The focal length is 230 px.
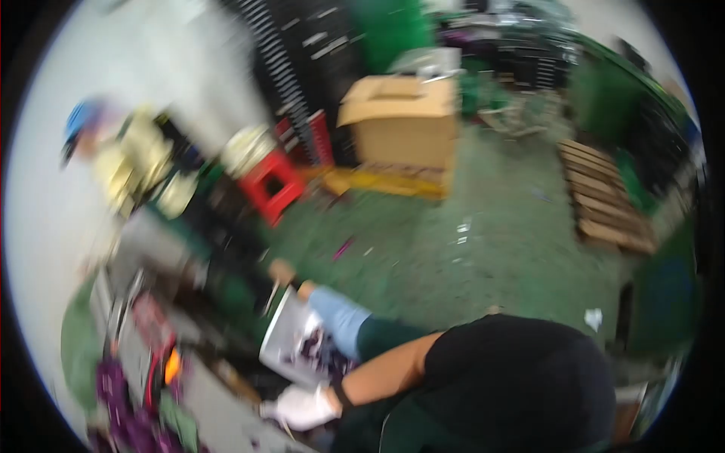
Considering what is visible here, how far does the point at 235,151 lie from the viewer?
1302 millimetres

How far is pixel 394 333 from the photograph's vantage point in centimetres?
53.1

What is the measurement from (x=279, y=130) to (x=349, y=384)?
4.784 ft

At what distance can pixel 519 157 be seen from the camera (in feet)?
4.855

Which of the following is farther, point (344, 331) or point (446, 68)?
point (446, 68)

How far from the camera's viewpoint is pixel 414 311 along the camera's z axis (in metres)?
1.175

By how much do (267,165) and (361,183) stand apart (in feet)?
2.220

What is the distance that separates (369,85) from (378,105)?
0.225 meters

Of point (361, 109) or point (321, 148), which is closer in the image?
point (361, 109)

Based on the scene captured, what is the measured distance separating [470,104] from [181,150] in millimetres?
2238

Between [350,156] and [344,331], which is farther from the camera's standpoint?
[350,156]

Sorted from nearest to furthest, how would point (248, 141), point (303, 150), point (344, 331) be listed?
point (344, 331) < point (248, 141) < point (303, 150)

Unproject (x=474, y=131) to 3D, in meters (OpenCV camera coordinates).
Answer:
(1.006, -0.786, 1.726)

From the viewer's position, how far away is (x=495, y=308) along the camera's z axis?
3.504ft

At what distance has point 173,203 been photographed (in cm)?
74.5

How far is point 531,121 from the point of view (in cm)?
133.7

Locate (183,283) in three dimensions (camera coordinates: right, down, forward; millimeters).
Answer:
(-1437, 508, 1459)

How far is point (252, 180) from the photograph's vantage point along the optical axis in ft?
5.000

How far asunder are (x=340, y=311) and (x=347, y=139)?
3.509 ft

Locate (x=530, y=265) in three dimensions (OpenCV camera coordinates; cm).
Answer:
(109.7, 28.0, 116.7)

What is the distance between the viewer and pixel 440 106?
1007 millimetres

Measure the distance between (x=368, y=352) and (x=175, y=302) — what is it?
1721 mm

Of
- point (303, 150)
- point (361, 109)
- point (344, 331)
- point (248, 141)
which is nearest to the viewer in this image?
point (344, 331)
